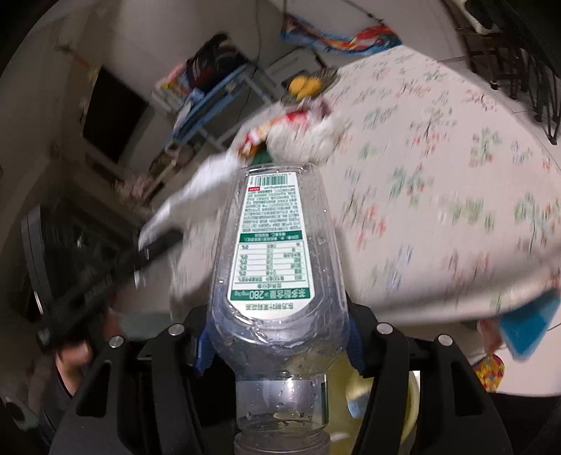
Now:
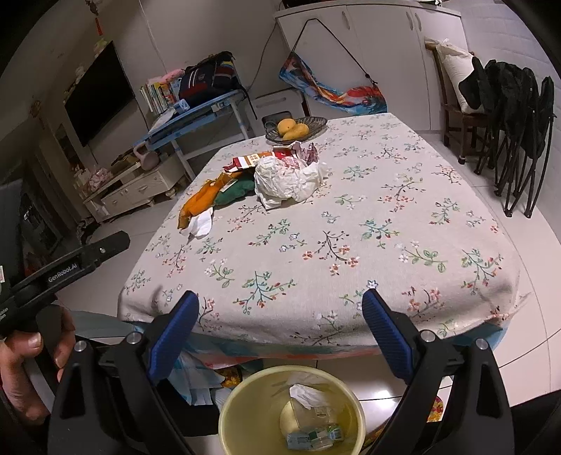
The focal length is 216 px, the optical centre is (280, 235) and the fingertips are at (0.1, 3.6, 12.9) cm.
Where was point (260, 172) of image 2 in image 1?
[272, 142]
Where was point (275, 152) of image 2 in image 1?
[288, 116]
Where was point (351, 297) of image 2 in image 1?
[381, 271]
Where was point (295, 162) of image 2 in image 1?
[306, 122]
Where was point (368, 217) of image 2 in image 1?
[396, 167]
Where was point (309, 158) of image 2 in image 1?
[323, 113]
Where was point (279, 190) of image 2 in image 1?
[294, 156]
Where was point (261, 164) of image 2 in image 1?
[271, 133]
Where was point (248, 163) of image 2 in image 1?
[259, 136]
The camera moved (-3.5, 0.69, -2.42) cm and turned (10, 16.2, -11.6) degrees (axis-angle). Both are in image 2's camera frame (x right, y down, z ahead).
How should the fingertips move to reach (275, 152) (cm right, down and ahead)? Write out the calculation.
Match in image 1: (288, 116)
Lens distortion: too large to triangulate
Depth by eye ≈ 33.2 cm
Right of the camera ≈ -0.8 cm
Down from the camera ≈ -13.4 cm
From the fingertips = (right, down, depth) − fingertips = (-0.8, -13.4, 33.2) − (0.1, 3.6, 12.9) = (-0.9, -17.0, 20.3) cm
Is that point where the fingertips would close? no
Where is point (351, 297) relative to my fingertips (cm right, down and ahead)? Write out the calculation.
Match in image 1: (381, 271)
Lens distortion: small
Without the rotation = (381, 271) rotated by (-10, -16.2, 11.6) degrees = (305, 320)
Parallax in x = 305 − 351 = -46 px
Pixels from centre = 305 − 280 = 25 px
Depth = (focal length × move right − pixels from centre × move ahead) ÷ parallax = (216 × (-3.5) − 25 × (-2.42)) ÷ (-46) = (-756 − (-60.5)) ÷ (-46) = -695.5 ÷ (-46) = 15.1 cm
Right of the camera ≈ 5.3 cm
Down from the camera ≈ 4.7 cm
From the fingertips = (right, down, depth) − fingertips = (5.3, 4.7, 15.1) − (0.1, 3.6, 12.9) = (5.2, 1.1, 2.2) cm
Is that point where the fingertips would close? no
